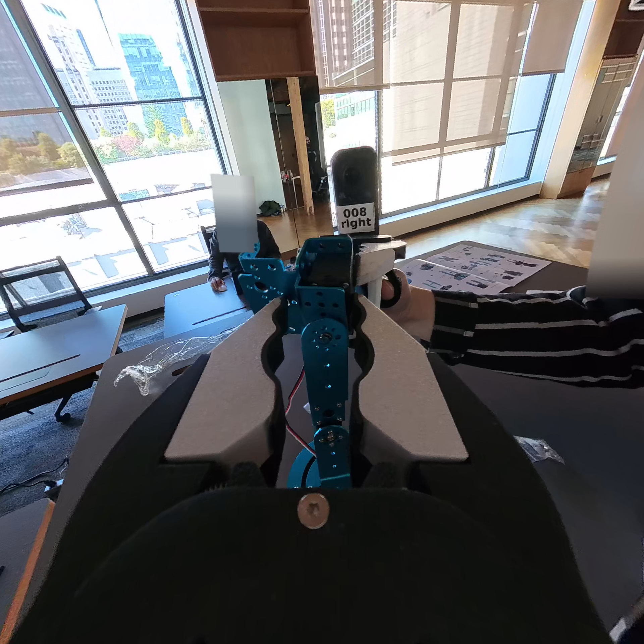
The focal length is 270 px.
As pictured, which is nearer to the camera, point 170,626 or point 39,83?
point 170,626

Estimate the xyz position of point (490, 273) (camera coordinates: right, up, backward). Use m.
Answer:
(0.484, 0.140, -0.778)

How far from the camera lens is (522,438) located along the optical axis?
1.197 feet

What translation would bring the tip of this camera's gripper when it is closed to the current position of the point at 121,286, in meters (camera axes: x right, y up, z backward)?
(-2.317, 0.390, -2.967)

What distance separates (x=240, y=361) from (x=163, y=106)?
3673mm

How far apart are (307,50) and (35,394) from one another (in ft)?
11.12

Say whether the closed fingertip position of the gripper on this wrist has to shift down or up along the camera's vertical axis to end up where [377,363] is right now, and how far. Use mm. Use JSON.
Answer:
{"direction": "down", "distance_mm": 28}

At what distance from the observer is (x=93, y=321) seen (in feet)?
5.71

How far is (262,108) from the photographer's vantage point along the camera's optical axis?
250.4 centimetres

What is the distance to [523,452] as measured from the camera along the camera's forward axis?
6.4 centimetres

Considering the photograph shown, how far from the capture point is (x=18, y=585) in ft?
1.96

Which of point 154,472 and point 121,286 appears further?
point 121,286

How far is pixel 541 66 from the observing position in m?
4.21

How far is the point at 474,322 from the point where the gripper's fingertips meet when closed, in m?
0.23

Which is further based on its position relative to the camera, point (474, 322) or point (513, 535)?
point (474, 322)

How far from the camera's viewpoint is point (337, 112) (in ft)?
11.06

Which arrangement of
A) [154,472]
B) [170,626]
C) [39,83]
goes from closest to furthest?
[170,626]
[154,472]
[39,83]

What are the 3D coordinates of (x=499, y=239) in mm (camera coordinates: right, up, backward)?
(2497, 1160, -3806)

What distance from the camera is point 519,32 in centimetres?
385.9

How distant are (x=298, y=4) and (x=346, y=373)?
368.2 cm

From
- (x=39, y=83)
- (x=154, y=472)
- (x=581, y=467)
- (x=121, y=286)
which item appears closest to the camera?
(x=154, y=472)

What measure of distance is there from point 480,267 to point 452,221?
4.65 meters

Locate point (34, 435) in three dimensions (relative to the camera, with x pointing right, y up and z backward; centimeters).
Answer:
(-198.8, -78.6, -186.5)

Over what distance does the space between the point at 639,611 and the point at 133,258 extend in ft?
12.84

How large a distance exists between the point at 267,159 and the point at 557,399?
300.8 cm

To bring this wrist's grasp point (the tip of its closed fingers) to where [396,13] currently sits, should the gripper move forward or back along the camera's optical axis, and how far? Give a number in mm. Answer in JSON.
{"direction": "forward", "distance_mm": 2978}

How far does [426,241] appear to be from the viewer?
4080 mm
